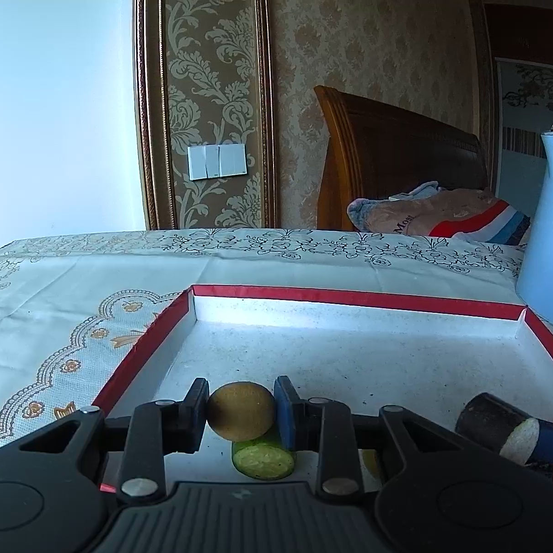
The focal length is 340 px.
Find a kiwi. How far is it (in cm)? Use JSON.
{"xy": [240, 410], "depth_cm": 13.0}
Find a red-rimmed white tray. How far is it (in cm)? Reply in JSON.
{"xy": [367, 351], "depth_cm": 25.2}
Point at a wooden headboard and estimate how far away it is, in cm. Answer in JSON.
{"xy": [385, 149], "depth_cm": 116.6}
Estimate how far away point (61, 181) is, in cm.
71.3
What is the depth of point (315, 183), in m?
1.16
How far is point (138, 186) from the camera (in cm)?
78.5
